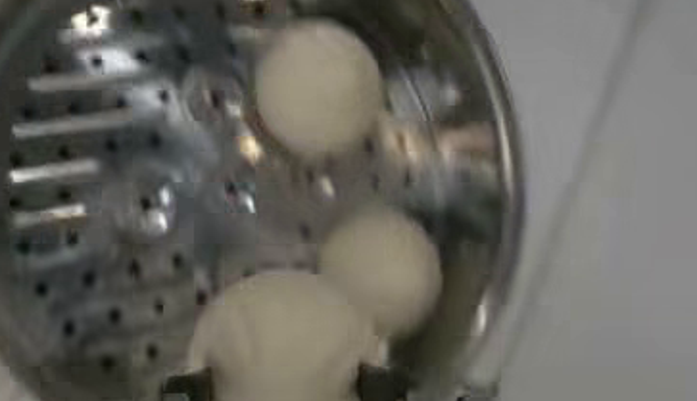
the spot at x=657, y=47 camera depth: 27.9 inches
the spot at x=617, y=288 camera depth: 22.8 inches
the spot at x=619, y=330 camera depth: 21.9 inches
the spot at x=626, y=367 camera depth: 20.9 inches
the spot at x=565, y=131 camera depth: 26.8 inches
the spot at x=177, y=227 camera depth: 13.6 inches
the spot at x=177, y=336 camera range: 13.2 inches
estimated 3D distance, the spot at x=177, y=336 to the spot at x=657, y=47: 23.6 inches
